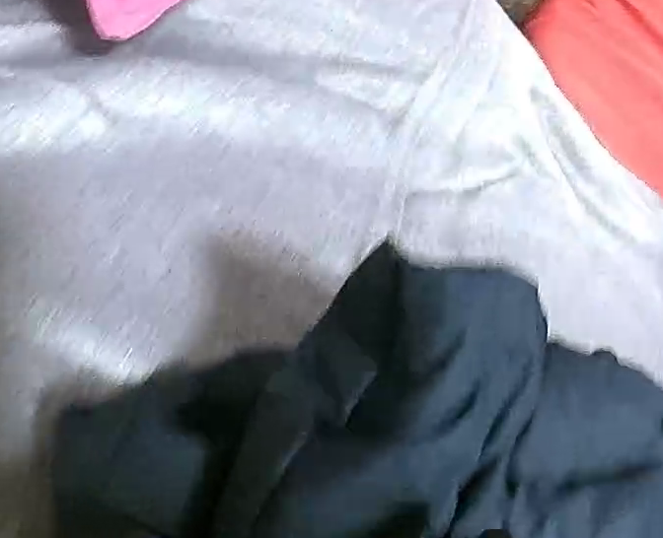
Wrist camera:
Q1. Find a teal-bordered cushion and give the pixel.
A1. I'd need a view that shows the teal-bordered cushion, and this one doesn't.

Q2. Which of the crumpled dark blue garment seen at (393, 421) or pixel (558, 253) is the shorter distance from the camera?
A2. The crumpled dark blue garment seen at (393, 421)

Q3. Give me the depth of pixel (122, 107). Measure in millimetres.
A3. Approximately 246 mm

